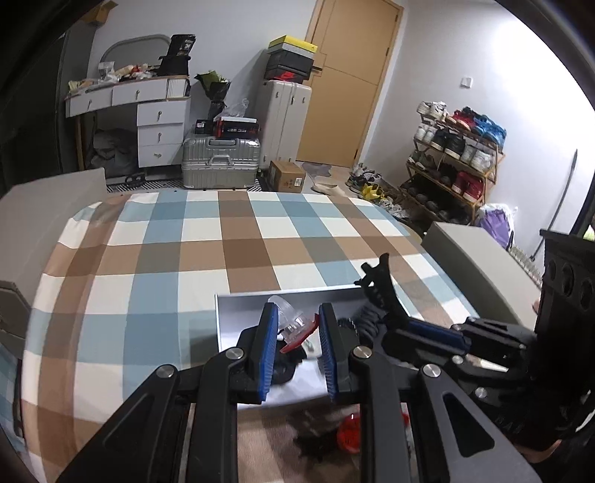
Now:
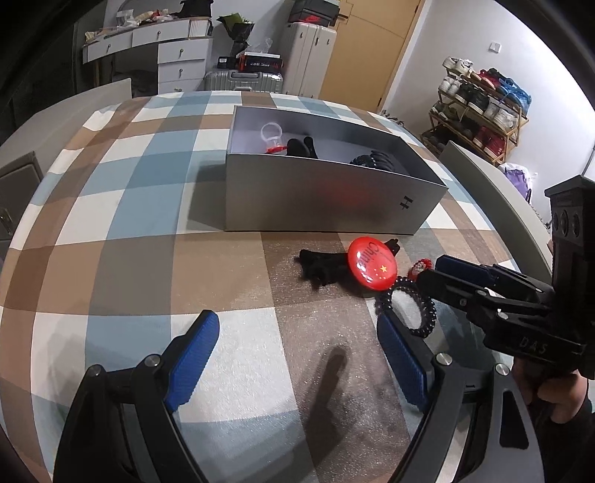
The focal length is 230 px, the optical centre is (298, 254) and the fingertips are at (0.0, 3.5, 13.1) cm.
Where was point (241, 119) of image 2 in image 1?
[224, 306]
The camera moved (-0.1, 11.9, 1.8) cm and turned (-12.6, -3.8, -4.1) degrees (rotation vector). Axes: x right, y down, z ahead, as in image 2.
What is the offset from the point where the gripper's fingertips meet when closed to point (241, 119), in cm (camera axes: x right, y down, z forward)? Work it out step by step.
In image 1: (224, 306)
Lens distortion: too large to triangulate
Depth ≈ 17.8 cm
Right of the camera ≈ -5.2 cm
Down from the camera ≈ -12.2 cm
From the fingertips = (right, down, depth) - fingertips = (-5.2, -12.2, 17.8) - (0.0, 3.5, 13.1) = (-5.2, -15.7, 4.7) cm
Between the fingers? no
